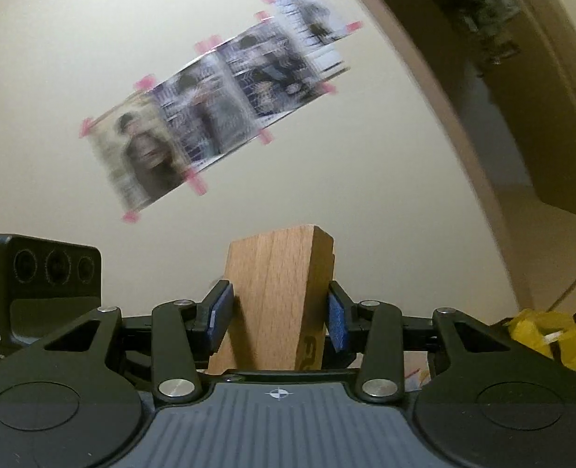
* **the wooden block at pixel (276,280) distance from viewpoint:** 12.3 centimeters
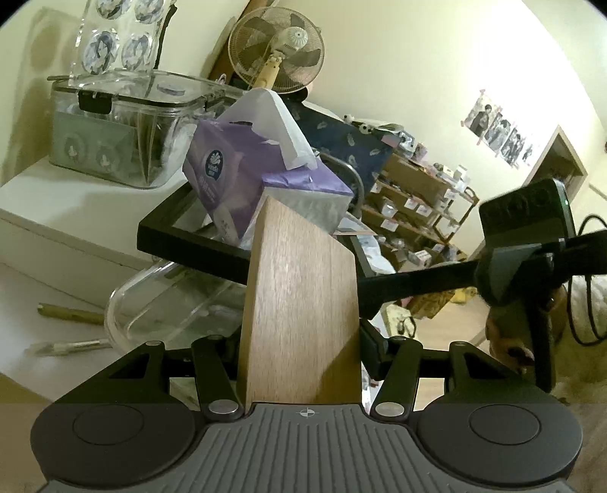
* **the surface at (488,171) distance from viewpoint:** 164.3 centimeters
